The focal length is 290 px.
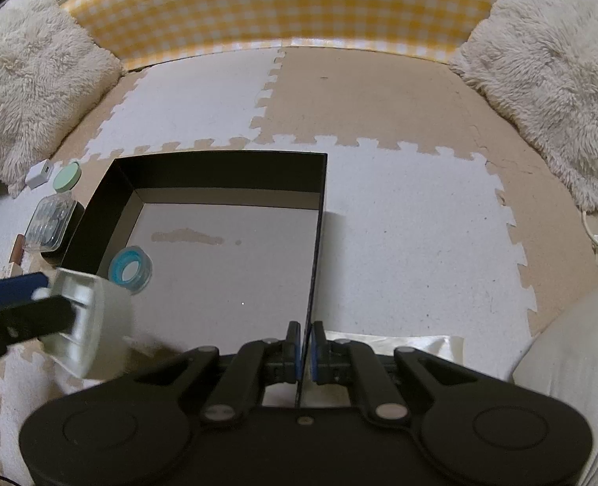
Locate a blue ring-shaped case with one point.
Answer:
(129, 271)

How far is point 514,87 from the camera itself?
0.963ft

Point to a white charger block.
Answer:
(39, 173)

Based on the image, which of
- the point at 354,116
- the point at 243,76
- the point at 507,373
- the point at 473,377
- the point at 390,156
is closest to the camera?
the point at 473,377

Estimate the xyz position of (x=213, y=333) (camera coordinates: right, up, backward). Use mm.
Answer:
(-66, -69, -211)

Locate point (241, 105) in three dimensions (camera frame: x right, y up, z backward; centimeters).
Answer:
(-8.0, 18.8, -36.4)

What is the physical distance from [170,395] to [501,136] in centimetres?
45.3

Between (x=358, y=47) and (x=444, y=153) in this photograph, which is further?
(x=358, y=47)

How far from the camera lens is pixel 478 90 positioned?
378mm

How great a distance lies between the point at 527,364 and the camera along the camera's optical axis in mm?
157

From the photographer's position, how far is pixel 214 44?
0.472 meters

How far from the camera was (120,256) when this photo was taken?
0.781 feet

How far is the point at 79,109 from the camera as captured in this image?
39.0 centimetres

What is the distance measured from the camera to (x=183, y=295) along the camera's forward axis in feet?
0.747

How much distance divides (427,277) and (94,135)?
1.691ft

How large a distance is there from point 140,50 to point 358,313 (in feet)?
2.164

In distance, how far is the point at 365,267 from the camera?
235 mm

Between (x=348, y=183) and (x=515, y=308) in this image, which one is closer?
(x=515, y=308)

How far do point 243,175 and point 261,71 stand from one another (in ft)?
0.947
